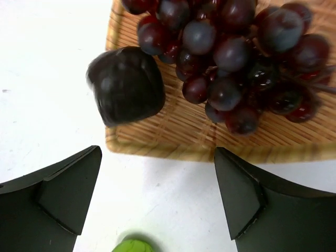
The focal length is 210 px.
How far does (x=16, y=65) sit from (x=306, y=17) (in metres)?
0.271

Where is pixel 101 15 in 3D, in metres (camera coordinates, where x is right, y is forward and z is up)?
(-0.058, 0.189, 0.104)

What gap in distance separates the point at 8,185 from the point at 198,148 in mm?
140

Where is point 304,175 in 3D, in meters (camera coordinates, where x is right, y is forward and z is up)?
(0.136, 0.198, -0.046)

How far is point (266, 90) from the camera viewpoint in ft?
0.390

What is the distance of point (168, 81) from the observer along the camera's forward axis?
0.180m

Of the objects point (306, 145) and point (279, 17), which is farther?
point (306, 145)

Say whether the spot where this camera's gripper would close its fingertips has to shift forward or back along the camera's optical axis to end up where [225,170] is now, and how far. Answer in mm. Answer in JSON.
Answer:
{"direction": "back", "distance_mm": 26}

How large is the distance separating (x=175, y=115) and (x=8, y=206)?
0.140 metres

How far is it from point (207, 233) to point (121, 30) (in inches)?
9.61

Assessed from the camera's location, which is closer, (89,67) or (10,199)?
(10,199)

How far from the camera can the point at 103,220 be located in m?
0.289

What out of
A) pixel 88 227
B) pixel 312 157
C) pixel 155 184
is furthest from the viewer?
pixel 88 227

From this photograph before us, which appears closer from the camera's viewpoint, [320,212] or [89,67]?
[320,212]

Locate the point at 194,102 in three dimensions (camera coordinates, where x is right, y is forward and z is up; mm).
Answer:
(21, 145, 18)

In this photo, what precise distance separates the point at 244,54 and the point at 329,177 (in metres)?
0.166

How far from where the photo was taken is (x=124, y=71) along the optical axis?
133 mm

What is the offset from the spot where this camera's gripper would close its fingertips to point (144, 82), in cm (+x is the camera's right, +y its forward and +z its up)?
(-0.8, -1.2, 4.6)

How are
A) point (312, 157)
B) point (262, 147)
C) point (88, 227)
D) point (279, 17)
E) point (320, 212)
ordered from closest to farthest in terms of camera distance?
point (320, 212)
point (279, 17)
point (312, 157)
point (262, 147)
point (88, 227)

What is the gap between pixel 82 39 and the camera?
20.1cm

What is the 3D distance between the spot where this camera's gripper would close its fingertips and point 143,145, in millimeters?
41

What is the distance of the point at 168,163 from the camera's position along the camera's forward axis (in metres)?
0.230

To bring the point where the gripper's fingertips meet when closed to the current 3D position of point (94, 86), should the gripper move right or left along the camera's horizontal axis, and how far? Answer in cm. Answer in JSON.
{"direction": "left", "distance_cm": 4.2}

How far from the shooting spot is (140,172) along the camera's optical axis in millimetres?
243

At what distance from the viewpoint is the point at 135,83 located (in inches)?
5.31

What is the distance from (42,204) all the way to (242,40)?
122 mm

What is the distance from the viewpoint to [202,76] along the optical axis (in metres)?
0.134
